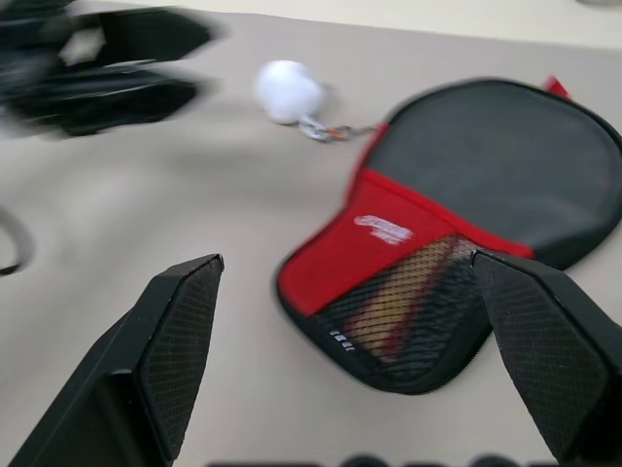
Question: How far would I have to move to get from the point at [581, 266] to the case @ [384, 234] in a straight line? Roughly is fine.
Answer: ~14cm

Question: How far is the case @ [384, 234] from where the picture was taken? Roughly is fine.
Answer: ~27cm

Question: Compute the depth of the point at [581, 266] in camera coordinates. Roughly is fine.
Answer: ~26cm

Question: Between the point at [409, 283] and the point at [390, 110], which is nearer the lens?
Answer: the point at [409, 283]

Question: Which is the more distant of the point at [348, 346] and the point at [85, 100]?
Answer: the point at [348, 346]

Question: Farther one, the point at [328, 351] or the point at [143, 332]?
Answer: the point at [328, 351]

